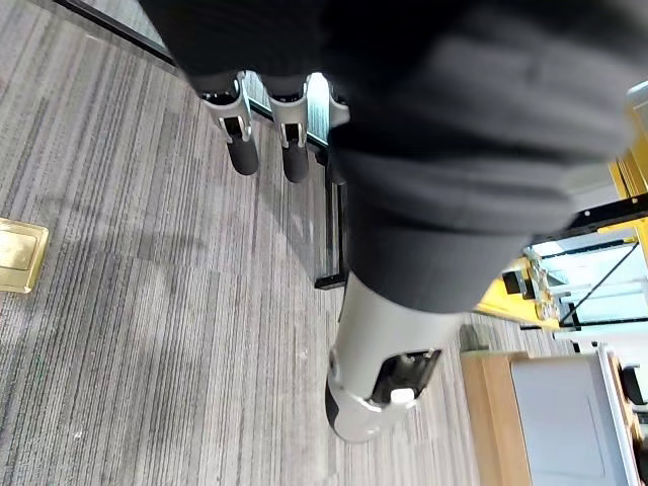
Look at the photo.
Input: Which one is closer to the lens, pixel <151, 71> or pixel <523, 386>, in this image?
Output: Pixel <151, 71> is nearer.
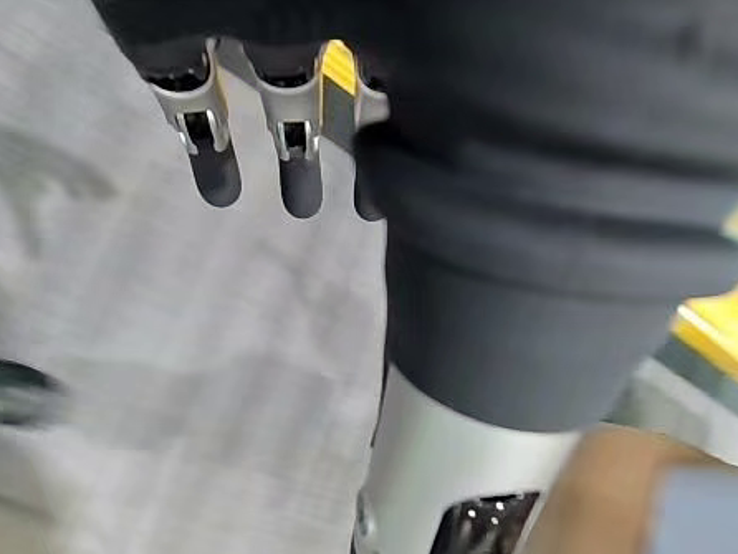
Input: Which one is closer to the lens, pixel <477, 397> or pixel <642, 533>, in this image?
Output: Pixel <477, 397> is nearer.
